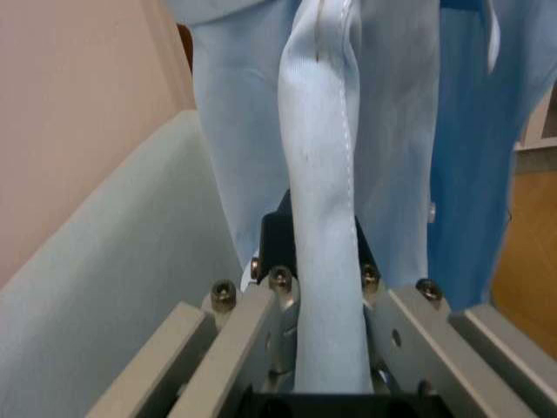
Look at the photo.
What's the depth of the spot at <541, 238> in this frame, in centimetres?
About 107.4 centimetres.
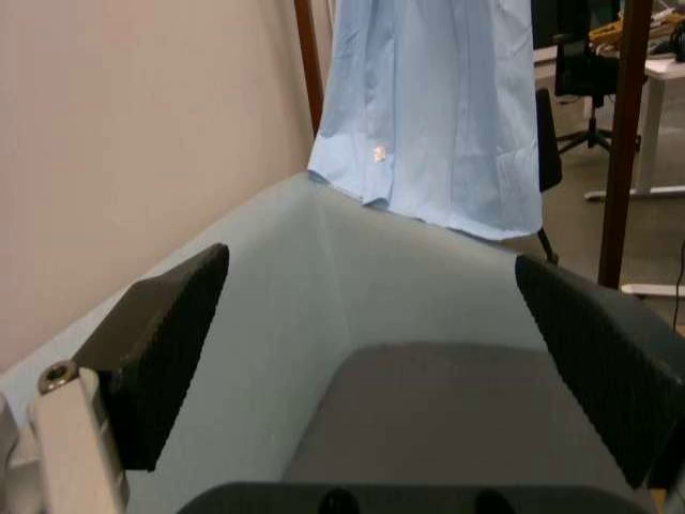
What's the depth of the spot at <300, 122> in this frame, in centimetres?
About 102.1 centimetres.
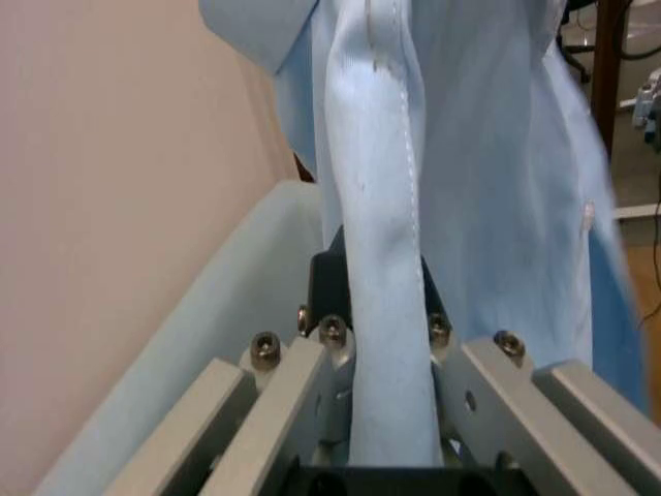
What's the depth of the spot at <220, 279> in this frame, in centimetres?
About 59.0 centimetres.
